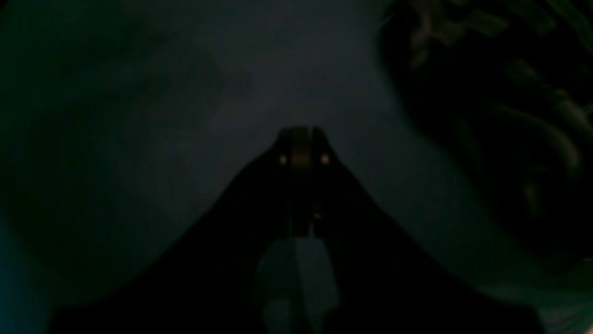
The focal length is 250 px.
| 3D dist the spot at x=440, y=215 to the spot at x=133, y=101 | 257 millimetres |
| range to the spot at x=17, y=18 | 184 millimetres |
| camera depth of the spot at x=97, y=184 | 194 millimetres |
